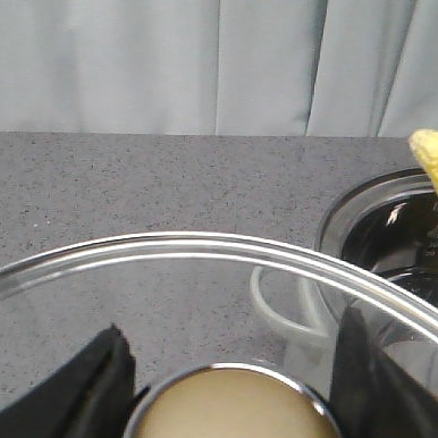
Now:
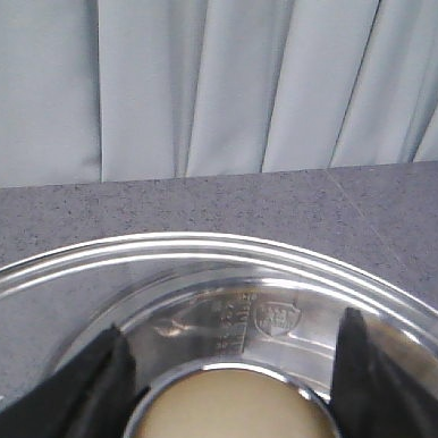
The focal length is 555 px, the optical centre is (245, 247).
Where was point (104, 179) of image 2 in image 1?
[308, 134]
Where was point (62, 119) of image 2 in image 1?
[285, 79]
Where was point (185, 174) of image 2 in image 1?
[377, 134]
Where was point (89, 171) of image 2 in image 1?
[297, 126]
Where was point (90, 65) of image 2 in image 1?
[315, 32]
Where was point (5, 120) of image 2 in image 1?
[241, 78]
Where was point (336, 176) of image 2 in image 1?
out of view
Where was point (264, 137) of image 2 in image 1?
out of view
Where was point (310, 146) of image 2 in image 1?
out of view
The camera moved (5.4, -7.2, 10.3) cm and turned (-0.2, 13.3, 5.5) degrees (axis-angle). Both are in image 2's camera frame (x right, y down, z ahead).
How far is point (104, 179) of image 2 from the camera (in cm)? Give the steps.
In image 1: (308, 134)
Lens distortion: small
With the camera's turn undone = (308, 134) rotated by (0.2, -13.3, -5.5) degrees = (167, 132)
Shift in x = 167 - 104 = 63 px
Pixels from centre = 167 - 245 = -78 px
Depth = (focal length * move right - pixels from centre * move ahead) / shift = (555 * 5.4 - (-78) * 10.3) / 63 = (2997 - (-803.4)) / 63 = 3800.4 / 63 = 60.3 cm
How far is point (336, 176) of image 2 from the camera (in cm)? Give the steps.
In image 1: out of view, so can't triangulate
Estimated depth ≈ 69.9 cm
